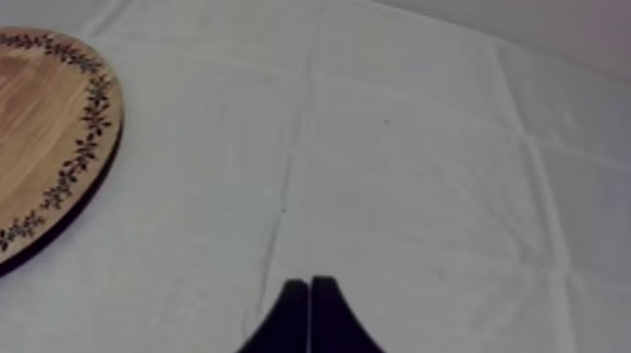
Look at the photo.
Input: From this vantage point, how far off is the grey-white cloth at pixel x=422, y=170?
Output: 403 millimeters.
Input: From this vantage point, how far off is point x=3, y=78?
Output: 377 millimeters.
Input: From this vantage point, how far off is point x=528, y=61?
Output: 588 millimeters.
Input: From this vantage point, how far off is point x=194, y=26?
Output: 489 millimeters.
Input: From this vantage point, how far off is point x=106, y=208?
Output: 315 millimeters.
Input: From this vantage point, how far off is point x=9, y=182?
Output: 302 millimeters.
